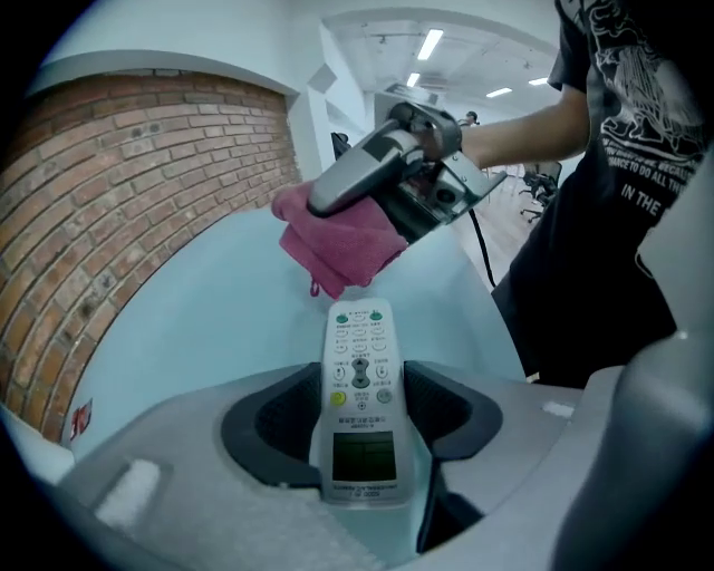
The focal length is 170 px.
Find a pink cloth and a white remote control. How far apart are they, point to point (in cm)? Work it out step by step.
Pink cloth: pixel (346, 249), depth ≈ 10.7 cm
White remote control: pixel (355, 384), depth ≈ 8.7 cm
Gap across the image ≈ 8.0 cm
Depth gap = 10.7 - 8.7 = 2.0 cm
Straight-line distance = √(gap across the image² + depth gap²) = √(8.0² + 2.0²) = 8.2 cm
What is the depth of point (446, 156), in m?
0.117
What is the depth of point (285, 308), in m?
0.173
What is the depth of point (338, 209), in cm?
11.3
